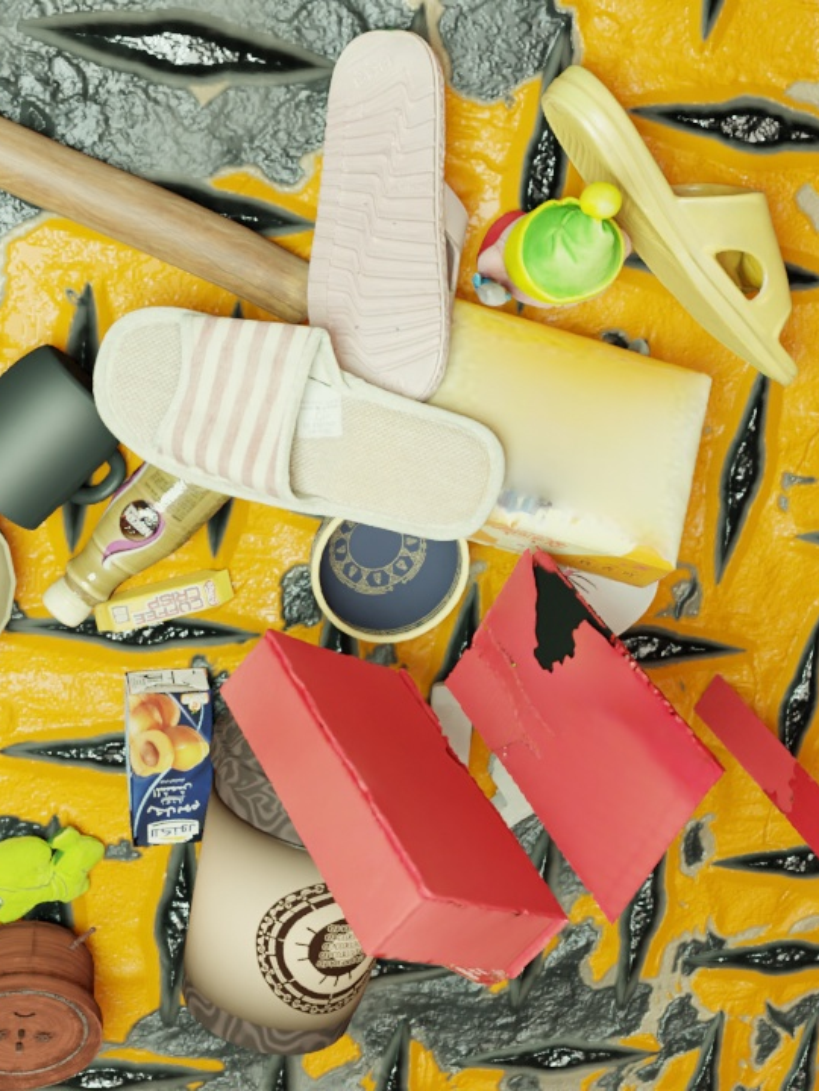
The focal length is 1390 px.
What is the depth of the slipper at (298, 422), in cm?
85.1
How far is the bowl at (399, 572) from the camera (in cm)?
99.6
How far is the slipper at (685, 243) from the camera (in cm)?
94.2
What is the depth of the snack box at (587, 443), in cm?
93.3
